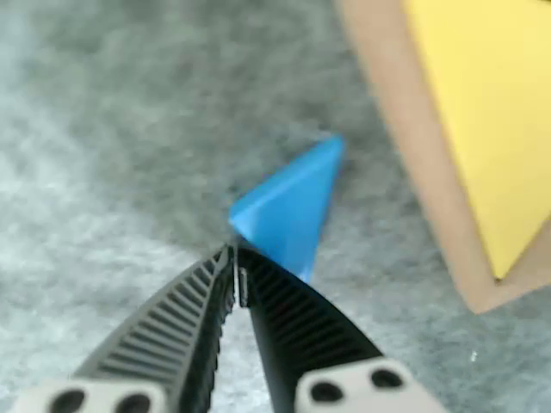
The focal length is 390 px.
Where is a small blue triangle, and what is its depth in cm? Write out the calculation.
Position in the image: (280, 217)
Edges: (252, 191), (326, 210)
Size in the image = √((326 - 252)² + (210 - 191)²) = 76 px
Physical size ≈ 2.3 cm
Distance from the camera = focal length · physical size / size in the image = 390 · 2.3 / 76 = 11.8 cm
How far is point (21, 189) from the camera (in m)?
0.108
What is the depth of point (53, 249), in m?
0.120
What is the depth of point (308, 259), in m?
0.127
